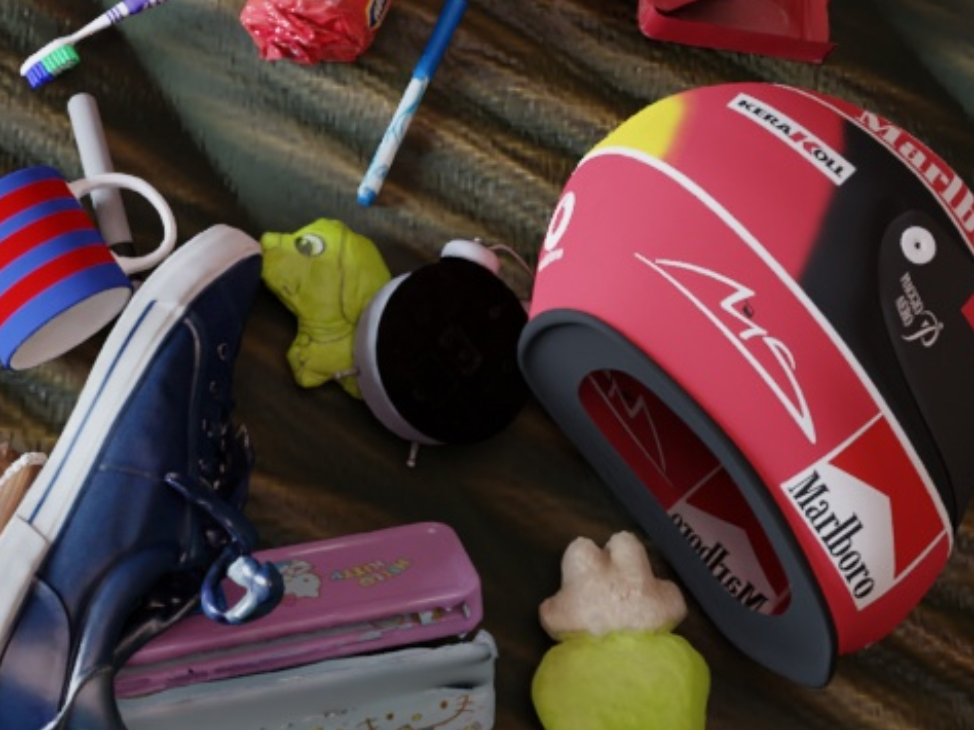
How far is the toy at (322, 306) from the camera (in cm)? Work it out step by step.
Edges: (323, 217), (323, 386)
Physical size across the line of sight ≈ 8.9 cm
Size in the image = 386 − 217 = 169 px
Focal length ≈ 1890 px
Distance = focal length × physical size ÷ size in the image = 1890 × 8.9 ÷ 169 = 99.5 cm
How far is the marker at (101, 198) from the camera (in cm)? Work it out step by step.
Edges: (79, 93), (120, 253)
Physical size across the line of sight ≈ 8.8 cm
Size in the image = √((120 − 79)² + (253 − 93)²) = 165 px
Distance = focal length × physical size ÷ size in the image = 1890 × 8.8 ÷ 165 = 100.8 cm
